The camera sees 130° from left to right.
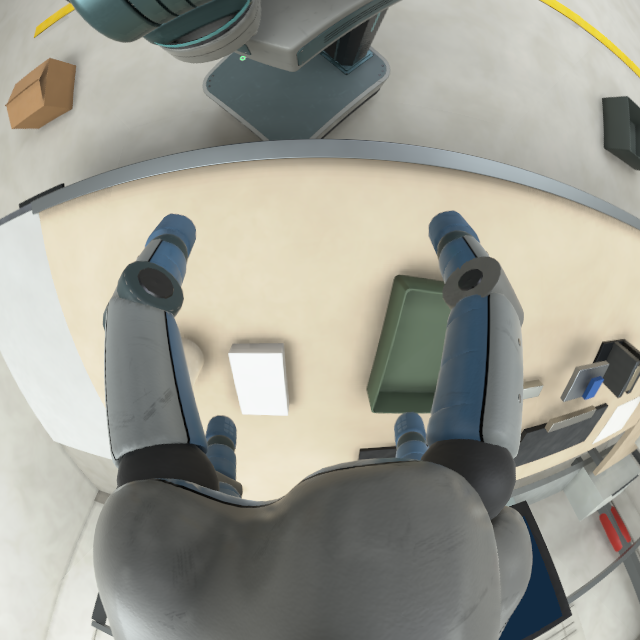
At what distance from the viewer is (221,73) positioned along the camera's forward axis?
638mm

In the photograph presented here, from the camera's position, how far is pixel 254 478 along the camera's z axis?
749mm

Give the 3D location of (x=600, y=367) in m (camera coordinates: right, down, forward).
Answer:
(0.723, 0.122, 0.465)

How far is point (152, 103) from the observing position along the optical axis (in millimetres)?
834

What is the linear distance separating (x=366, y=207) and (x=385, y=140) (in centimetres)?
81.5

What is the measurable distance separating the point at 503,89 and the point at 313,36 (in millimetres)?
1296

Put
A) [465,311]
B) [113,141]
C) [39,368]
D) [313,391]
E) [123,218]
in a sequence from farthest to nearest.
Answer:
[113,141] → [39,368] → [313,391] → [123,218] → [465,311]

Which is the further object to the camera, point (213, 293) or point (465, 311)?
point (213, 293)

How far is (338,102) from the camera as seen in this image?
2.332ft

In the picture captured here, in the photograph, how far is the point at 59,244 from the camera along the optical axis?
407 millimetres

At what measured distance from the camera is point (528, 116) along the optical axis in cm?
85.7

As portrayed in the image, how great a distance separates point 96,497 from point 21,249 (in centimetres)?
377.3

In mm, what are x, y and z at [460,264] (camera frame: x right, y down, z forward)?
(46, -18, 84)

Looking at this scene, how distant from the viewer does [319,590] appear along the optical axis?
0.064 feet

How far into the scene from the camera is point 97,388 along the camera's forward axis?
1.922ft

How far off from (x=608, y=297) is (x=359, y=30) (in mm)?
948

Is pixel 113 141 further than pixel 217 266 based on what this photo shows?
Yes

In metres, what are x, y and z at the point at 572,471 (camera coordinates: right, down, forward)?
(2.166, 1.300, 1.479)

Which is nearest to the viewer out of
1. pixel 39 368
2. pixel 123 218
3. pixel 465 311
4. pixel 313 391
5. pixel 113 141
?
pixel 465 311

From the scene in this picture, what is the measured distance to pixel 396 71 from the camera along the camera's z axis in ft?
2.698

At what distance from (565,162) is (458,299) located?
176.5cm

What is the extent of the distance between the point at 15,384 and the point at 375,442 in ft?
10.509

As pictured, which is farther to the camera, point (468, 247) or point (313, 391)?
point (313, 391)
